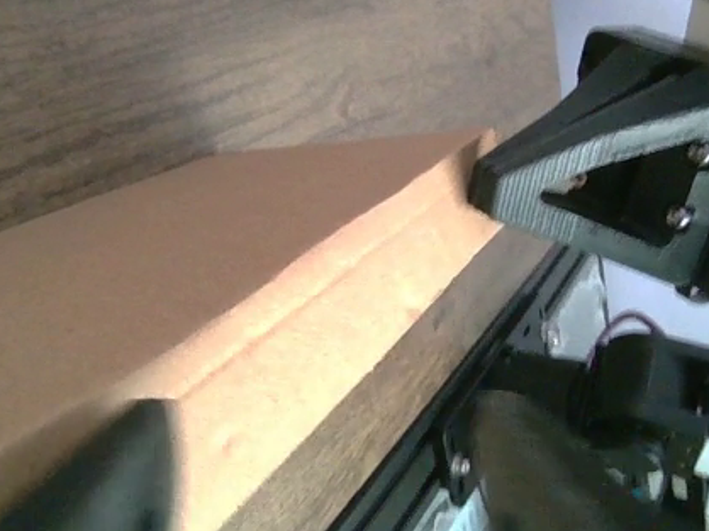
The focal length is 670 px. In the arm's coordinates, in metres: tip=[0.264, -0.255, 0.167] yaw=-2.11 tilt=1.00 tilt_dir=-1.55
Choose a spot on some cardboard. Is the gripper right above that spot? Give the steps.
Cardboard: pixel (236, 287)
Going straight down, the gripper lands at: (206, 405)
Offset right in the picture ≈ 0.014 m
Offset up in the picture ≈ 0.018 m
Picture right, in the arm's axes = (cos(yaw), sin(yaw)) = (cos(-2.11), sin(-2.11)) = (-0.513, -0.858)
Picture up, in the arm's axes = (-sin(yaw), cos(yaw)) = (0.858, -0.513)
Move = offset right × picture right + offset up × picture up = 0.014 × (-0.513, -0.858) + 0.018 × (0.858, -0.513) = (0.008, -0.021) m
Goal = tip + move = (0.264, -0.255) + (0.008, -0.021) = (0.272, -0.276) m
Length of the move = √(0.008² + (-0.021)²) = 0.022 m
Lined up (within 0.02 m)? 0.022 ≥ 0.02, so no
